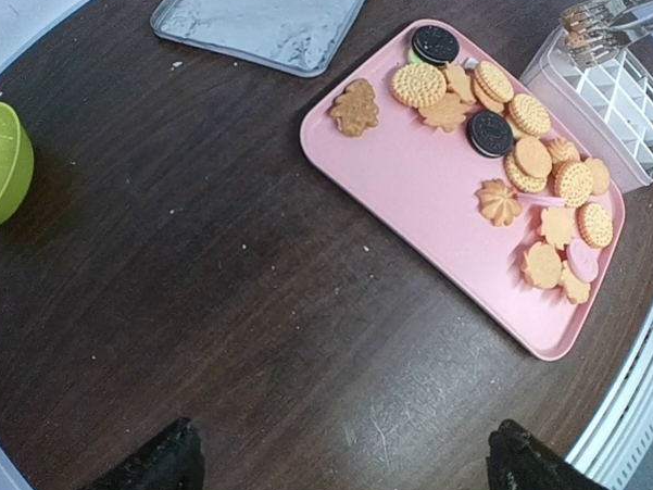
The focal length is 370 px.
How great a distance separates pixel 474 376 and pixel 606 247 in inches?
7.96

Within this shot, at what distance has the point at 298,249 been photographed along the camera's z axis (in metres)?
0.27

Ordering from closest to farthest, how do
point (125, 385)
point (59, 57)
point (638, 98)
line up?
point (125, 385), point (59, 57), point (638, 98)

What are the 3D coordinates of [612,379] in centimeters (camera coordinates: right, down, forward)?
(29.9, 14.0, 28.4)

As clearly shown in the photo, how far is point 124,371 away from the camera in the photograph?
23.8cm

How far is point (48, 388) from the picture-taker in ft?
0.74

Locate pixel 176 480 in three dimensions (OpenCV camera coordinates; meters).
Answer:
(-0.040, 0.061, 0.077)

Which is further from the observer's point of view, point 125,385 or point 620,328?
point 620,328

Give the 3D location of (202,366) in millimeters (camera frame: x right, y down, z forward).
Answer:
(-91, 88, 247)

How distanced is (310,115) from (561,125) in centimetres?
25.9

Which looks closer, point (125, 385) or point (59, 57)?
point (125, 385)

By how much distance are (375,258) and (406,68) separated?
0.17m

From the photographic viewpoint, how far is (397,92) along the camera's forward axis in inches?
11.45

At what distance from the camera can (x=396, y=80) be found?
0.29m

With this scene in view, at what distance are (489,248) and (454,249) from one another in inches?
1.34

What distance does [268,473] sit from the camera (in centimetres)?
23.6

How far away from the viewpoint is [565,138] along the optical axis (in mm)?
319

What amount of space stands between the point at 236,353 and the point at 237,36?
0.28m

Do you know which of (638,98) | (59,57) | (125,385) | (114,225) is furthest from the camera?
(638,98)

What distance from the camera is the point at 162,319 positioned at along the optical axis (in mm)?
249

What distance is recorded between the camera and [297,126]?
11.43 inches

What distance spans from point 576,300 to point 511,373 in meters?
0.09
